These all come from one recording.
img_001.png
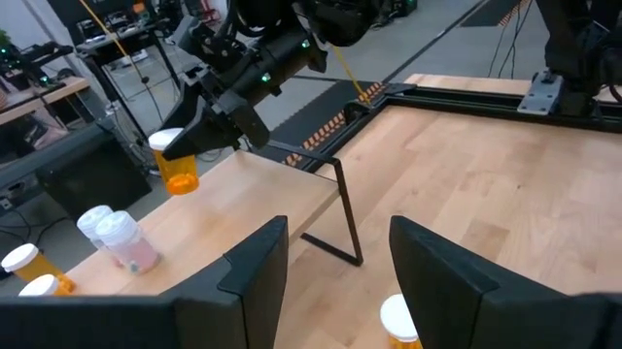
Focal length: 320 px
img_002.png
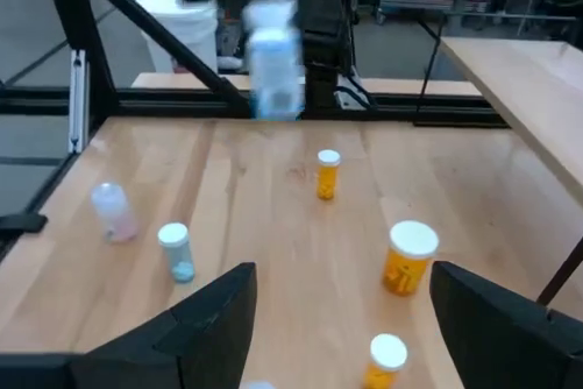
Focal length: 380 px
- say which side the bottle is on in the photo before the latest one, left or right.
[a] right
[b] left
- [b]
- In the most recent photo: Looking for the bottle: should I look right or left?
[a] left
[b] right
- [a]
